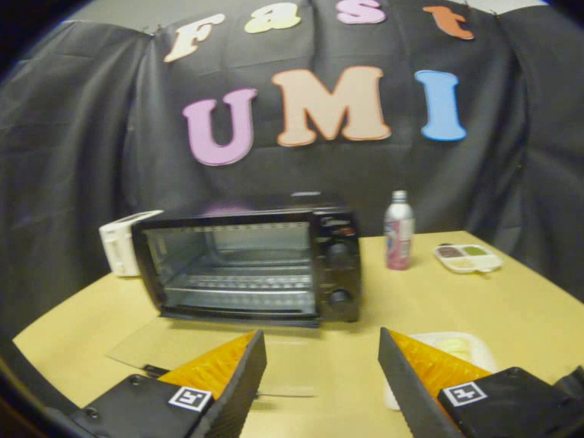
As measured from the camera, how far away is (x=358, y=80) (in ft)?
2.166

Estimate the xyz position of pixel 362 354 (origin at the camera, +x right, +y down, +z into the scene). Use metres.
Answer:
(0.088, 0.208, 0.278)

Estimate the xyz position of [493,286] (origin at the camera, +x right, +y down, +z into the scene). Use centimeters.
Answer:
(39.3, 14.9, 35.7)

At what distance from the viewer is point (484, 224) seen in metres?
0.699

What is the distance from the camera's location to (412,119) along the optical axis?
0.660 meters

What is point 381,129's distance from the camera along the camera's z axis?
2.260ft

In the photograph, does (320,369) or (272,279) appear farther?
(272,279)

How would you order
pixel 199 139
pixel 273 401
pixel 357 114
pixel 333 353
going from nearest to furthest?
pixel 273 401 → pixel 333 353 → pixel 357 114 → pixel 199 139

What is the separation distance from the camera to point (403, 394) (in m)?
0.075

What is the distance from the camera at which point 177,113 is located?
0.828 meters

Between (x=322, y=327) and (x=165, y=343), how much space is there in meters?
0.268

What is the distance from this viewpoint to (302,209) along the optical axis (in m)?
0.311

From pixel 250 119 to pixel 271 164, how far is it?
19.6 centimetres

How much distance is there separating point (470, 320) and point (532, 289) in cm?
19.7

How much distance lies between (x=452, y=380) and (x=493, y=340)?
30.2cm

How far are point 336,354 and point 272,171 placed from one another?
65.0 cm

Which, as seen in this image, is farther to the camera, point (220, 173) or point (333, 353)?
point (220, 173)

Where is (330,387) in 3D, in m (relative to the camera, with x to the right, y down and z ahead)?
(0.038, 0.227, 0.228)

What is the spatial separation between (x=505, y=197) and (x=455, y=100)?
1.449 feet

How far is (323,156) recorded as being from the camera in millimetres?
748

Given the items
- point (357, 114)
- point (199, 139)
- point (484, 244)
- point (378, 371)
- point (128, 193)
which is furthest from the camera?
point (128, 193)

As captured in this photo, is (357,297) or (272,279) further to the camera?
(272,279)

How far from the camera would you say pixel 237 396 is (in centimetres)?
7.4
